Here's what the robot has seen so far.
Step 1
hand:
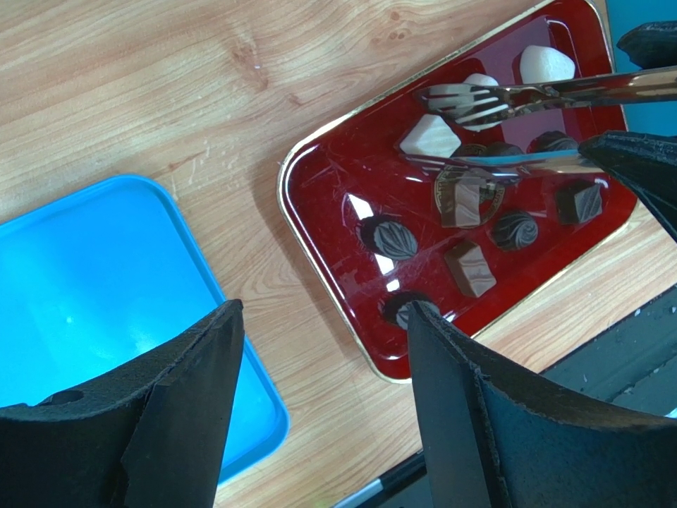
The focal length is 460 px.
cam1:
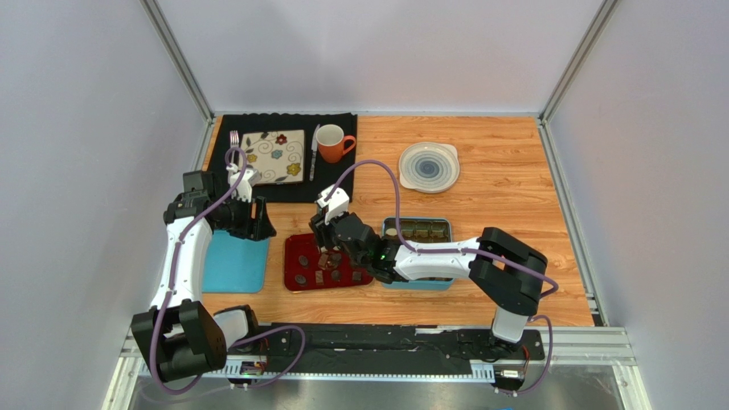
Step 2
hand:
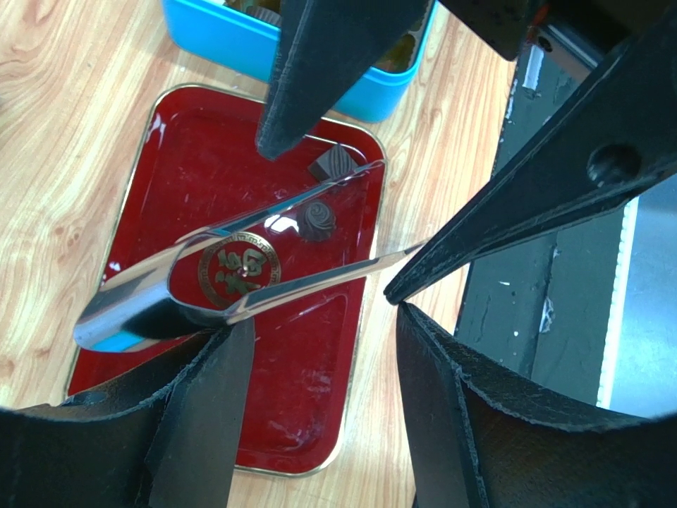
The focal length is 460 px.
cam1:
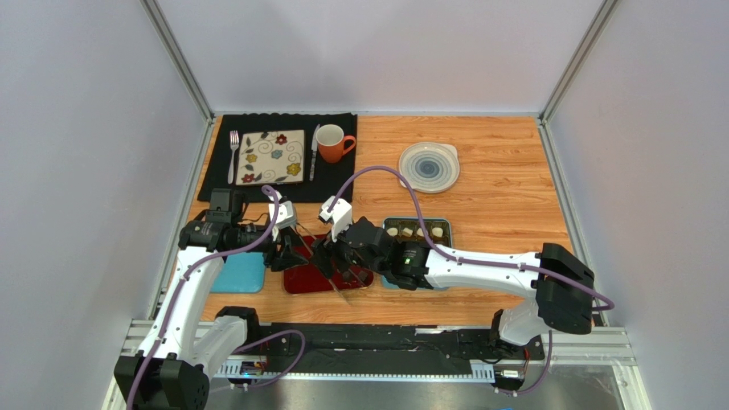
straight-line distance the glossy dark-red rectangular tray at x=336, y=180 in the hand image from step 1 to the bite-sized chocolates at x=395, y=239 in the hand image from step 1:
4.9cm
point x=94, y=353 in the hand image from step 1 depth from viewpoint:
24.0cm
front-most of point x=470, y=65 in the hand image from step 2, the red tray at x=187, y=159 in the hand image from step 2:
The red tray at x=187, y=159 in the hand image from step 2
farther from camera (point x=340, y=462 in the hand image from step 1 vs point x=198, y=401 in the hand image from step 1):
Point x=340, y=462 in the hand image from step 1
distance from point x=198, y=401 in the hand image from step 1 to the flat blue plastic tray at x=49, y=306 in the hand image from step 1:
17.9cm
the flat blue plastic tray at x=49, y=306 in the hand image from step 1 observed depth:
22.9cm
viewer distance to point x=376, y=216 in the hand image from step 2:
33.1cm
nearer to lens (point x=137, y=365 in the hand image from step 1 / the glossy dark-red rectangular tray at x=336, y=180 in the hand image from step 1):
Point x=137, y=365 in the hand image from step 1
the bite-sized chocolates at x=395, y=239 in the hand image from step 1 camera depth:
27.5cm
